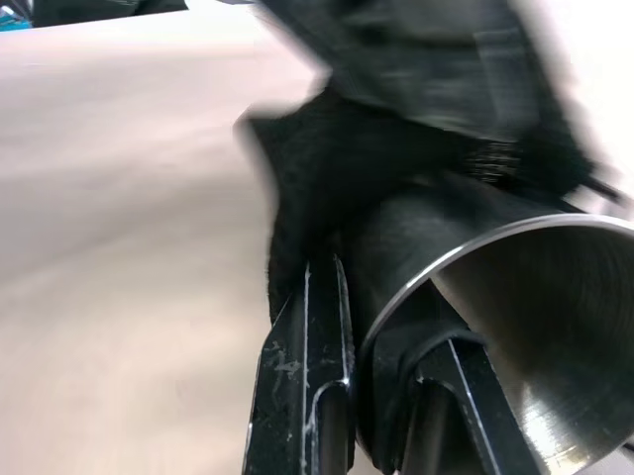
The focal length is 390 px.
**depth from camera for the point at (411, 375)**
56 mm.

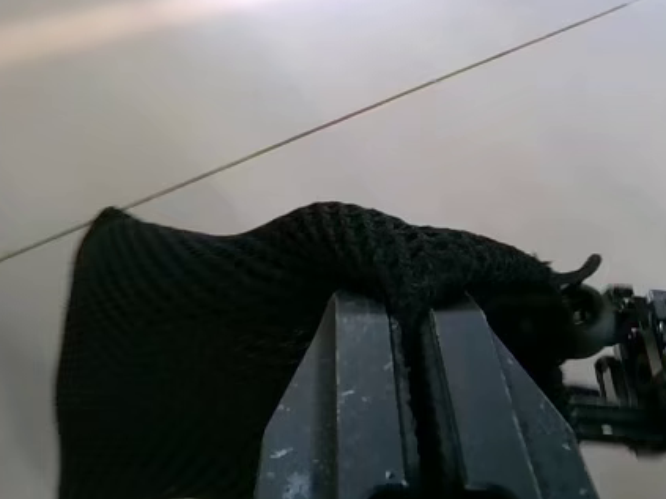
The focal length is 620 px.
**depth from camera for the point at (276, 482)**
60 mm.

